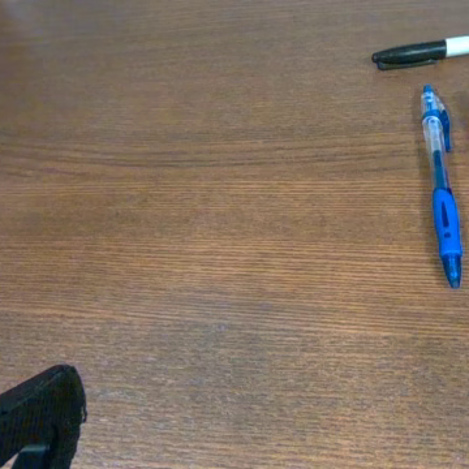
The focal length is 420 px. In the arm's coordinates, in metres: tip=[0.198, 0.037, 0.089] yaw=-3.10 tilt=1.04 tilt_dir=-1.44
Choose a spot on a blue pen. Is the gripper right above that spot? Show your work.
Blue pen: at (437, 117)
Going straight down, the gripper lands at: (329, 444)
Offset right in the image: about 0.075 m
Offset up in the image: about 0.179 m
Image right, in the arm's axes = (cos(yaw), sin(yaw)) = (cos(-3.10), sin(-3.10)) = (-0.999, -0.042)
Image up, in the arm's axes = (-sin(yaw), cos(yaw)) = (0.042, -0.999)
Move = offset right * image right + offset up * image up = 0.075 * (-0.999, -0.042) + 0.179 * (0.042, -0.999) = (-0.067, -0.182) m
New position = tip + move = (0.198, 0.037) + (-0.067, -0.182) = (0.131, -0.145) m
Length of the move = sqrt((-0.067)^2 + (-0.182)^2) = 0.194 m
Lined up (within 0.02 m)? 0.194 >= 0.02, so no
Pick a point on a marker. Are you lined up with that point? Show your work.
Marker: at (418, 54)
Going straight down, the gripper lands at: (329, 444)
Offset right in the image: about 0.074 m
Offset up in the image: about 0.245 m
Image right, in the arm's axes = (cos(yaw), sin(yaw)) = (cos(-3.10), sin(-3.10)) = (-0.999, -0.042)
Image up, in the arm's axes = (-sin(yaw), cos(yaw)) = (0.042, -0.999)
Move = offset right * image right + offset up * image up = 0.074 * (-0.999, -0.042) + 0.245 * (0.042, -0.999) = (-0.064, -0.248) m
New position = tip + move = (0.198, 0.037) + (-0.064, -0.248) = (0.134, -0.211) m
Length of the move = sqrt((-0.064)^2 + (-0.248)^2) = 0.256 m
Lined up (within 0.02 m)? 0.256 >= 0.02, so no
